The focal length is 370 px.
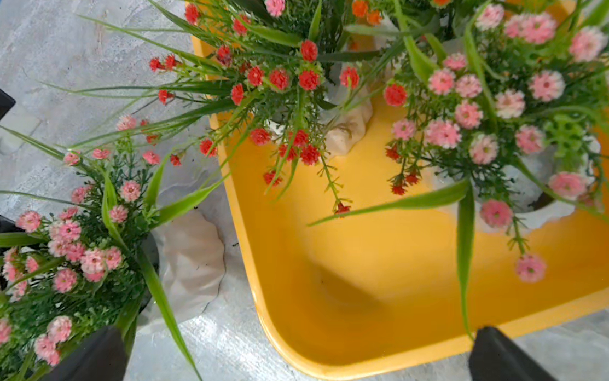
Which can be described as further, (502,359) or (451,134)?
(451,134)

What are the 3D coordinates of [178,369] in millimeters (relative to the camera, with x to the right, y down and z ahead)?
(-111, 143, 347)

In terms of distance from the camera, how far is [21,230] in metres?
0.240

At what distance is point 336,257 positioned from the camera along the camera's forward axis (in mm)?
320

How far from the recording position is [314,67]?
179 mm

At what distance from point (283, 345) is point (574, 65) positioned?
0.218m

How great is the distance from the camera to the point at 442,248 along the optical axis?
0.971 ft

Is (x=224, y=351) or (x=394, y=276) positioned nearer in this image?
(x=394, y=276)

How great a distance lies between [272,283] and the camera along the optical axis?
0.283m

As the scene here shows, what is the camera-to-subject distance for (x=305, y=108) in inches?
7.39

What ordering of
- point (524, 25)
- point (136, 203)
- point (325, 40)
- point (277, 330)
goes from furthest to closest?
point (277, 330) > point (136, 203) > point (325, 40) > point (524, 25)

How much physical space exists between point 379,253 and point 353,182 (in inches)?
2.28

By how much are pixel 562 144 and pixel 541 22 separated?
46 millimetres

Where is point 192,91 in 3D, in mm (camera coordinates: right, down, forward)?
(-65, -54, 207)

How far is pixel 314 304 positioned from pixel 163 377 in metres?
0.153

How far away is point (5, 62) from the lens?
0.471 m

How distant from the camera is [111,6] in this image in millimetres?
430

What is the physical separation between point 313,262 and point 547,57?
9.11 inches

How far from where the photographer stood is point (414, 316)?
292 mm

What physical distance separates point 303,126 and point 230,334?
0.218 m

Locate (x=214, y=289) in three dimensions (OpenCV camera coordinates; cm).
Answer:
(-7.9, 7.8, 33.6)

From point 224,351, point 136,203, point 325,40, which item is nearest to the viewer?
point 325,40

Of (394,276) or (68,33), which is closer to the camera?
(394,276)
